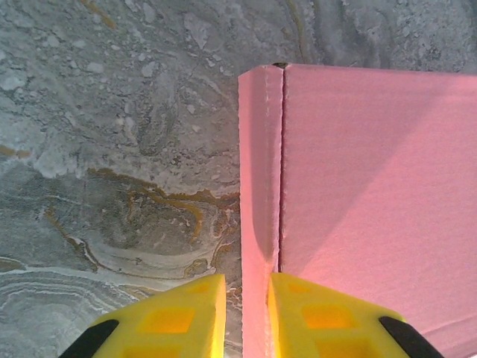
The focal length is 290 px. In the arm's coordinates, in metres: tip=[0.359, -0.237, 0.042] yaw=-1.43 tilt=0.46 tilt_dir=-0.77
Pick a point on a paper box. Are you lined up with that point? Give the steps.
Paper box: at (358, 156)
Going straight down, the gripper lands at: (222, 256)
Gap right in the image ≈ 0.042 m
Gap up in the image ≈ 0.040 m
Image right, in the arm's axes = (cos(yaw), sin(yaw)) = (cos(-1.43), sin(-1.43)) = (0.140, -0.990)
Image up, in the arm's axes = (-sin(yaw), cos(yaw)) = (0.990, 0.140)
Move = gap right × image right + gap up × image up = 0.042 × (0.140, -0.990) + 0.040 × (0.990, 0.140) = (0.045, -0.036) m
Target = tip + move = (0.359, -0.237) + (0.045, -0.036) = (0.404, -0.273) m
Distance to move = √(0.045² + (-0.036)²) = 0.058 m
Lined up (within 0.02 m)? 0.058 ≥ 0.02, so no
